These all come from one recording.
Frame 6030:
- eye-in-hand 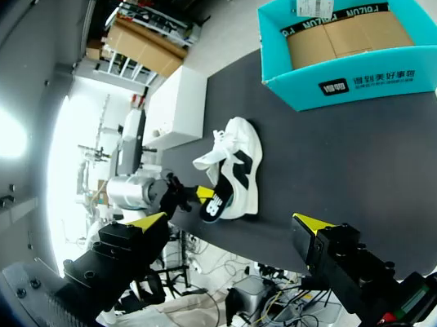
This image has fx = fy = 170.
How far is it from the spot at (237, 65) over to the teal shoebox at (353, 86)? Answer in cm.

47.6 centimeters

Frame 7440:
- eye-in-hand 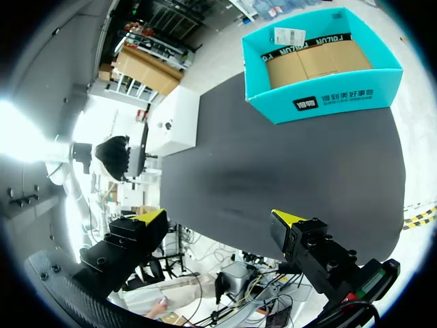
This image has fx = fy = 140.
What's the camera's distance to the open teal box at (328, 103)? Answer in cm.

24.9 centimeters

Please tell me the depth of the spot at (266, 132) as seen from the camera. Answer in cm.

43.6 centimeters

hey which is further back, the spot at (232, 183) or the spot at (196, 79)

the spot at (196, 79)

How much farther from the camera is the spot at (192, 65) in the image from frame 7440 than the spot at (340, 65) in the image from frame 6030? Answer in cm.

262.3 centimeters

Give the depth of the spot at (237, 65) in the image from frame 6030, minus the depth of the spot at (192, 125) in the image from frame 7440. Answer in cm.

-9.4 centimeters

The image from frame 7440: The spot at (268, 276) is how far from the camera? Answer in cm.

83.4 centimeters

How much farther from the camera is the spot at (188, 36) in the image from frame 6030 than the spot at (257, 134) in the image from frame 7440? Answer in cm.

219.2 centimeters

